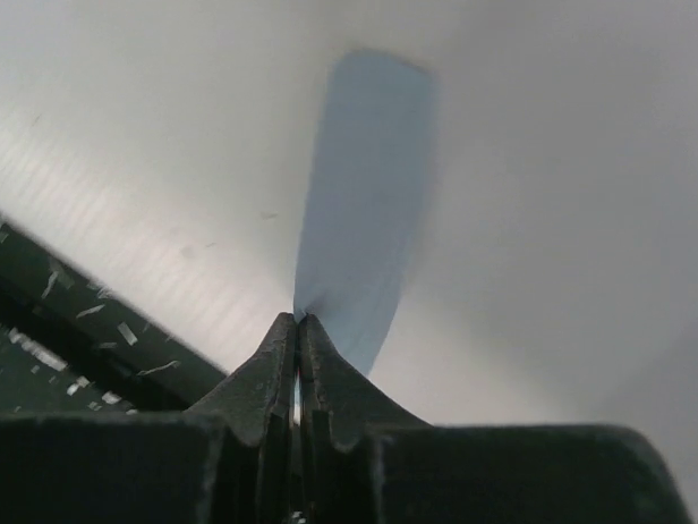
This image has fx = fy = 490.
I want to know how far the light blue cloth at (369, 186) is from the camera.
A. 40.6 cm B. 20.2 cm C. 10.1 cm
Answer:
B
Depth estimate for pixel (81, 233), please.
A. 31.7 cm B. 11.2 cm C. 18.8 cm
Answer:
C
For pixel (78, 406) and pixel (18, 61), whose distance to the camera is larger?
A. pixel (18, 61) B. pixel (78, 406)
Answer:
B
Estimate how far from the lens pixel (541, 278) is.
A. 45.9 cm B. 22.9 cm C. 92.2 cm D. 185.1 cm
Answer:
B
